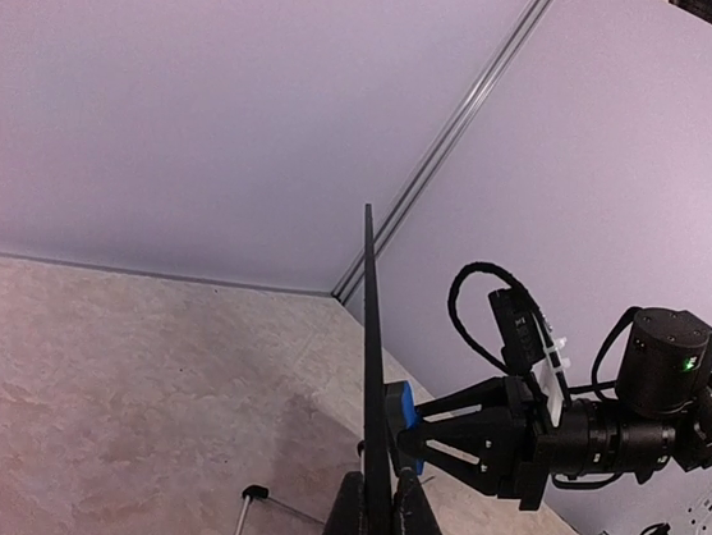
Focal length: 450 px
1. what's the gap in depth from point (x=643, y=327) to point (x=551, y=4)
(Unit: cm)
54.3
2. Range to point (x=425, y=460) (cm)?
29.6
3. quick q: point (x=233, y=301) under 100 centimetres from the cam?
yes
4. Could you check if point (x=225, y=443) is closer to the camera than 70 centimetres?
yes
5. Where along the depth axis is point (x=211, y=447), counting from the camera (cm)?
39.6
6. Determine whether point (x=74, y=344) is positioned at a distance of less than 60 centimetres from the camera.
yes
